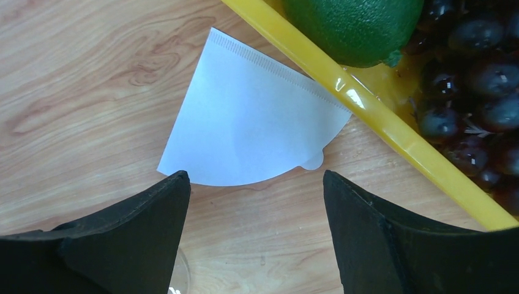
Where along the depth axis is the yellow plastic tray at pixel [367, 116], counting from the camera? Give it in cm.
Answer: 12.1cm
The flat white paper filter at pixel [251, 122] is how far from the camera? Give it in cm.
Answer: 19.4cm
Would the flat white paper filter at pixel [251, 122] make it through a 20cm-wide passage?
Answer: yes
